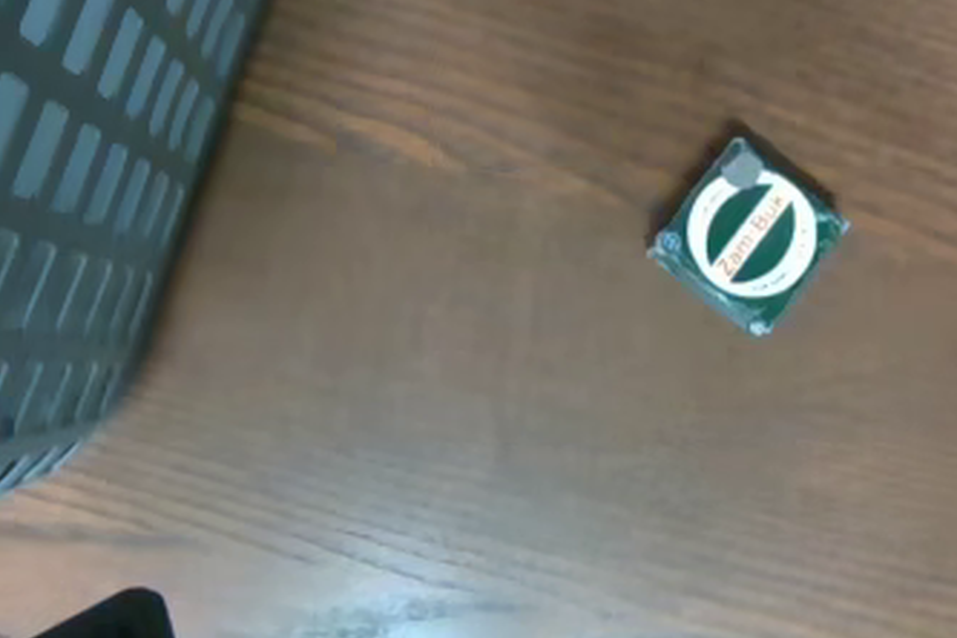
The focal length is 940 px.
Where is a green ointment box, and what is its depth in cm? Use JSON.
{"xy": [757, 228], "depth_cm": 40.4}
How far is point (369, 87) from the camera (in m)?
0.42
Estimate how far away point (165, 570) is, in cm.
39.9
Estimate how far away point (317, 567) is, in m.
0.40
